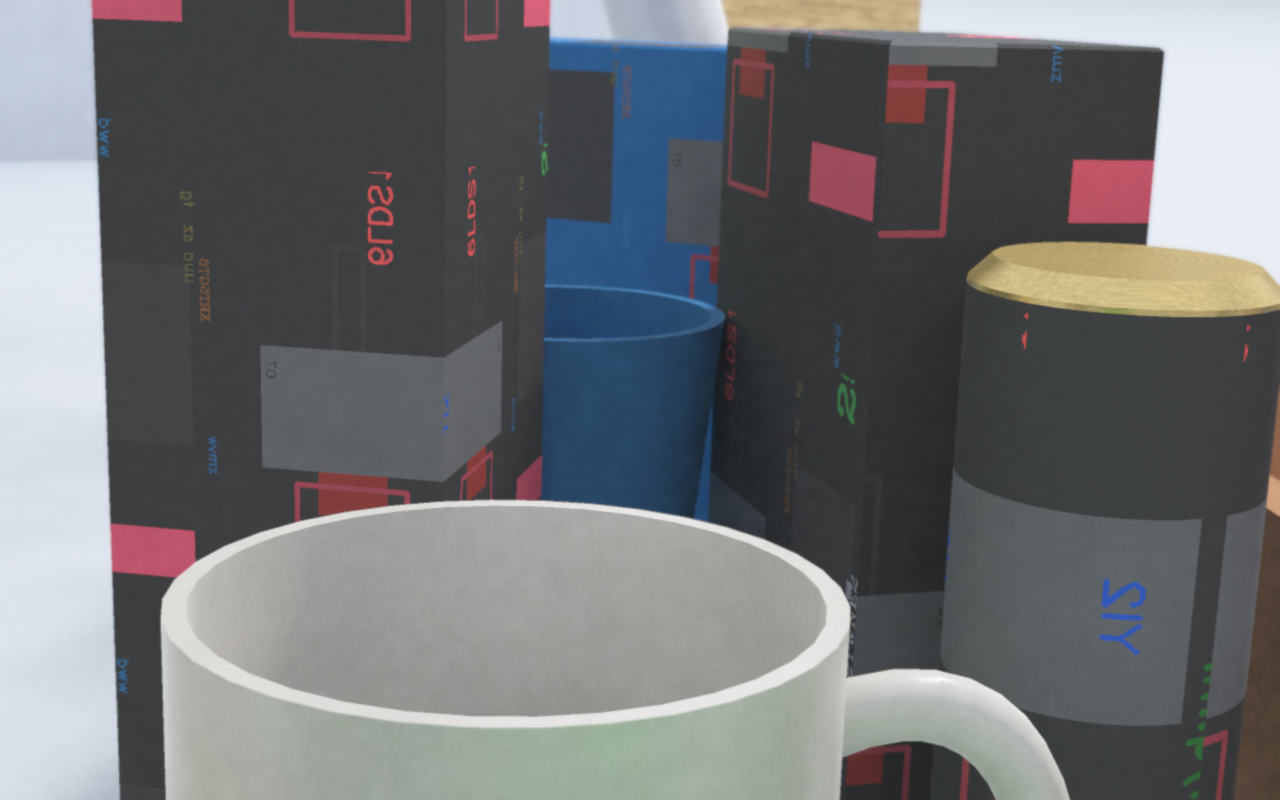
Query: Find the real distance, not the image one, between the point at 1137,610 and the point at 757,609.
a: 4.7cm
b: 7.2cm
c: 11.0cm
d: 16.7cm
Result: b
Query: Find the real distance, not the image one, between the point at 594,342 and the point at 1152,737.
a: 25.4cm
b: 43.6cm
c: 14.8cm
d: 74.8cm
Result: c
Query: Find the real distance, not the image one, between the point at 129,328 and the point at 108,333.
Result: 0.4cm
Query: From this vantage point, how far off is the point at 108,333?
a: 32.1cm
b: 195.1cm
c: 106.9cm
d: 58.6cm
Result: a
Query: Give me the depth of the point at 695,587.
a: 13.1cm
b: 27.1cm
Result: b
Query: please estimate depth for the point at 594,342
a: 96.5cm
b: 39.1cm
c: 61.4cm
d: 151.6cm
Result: b
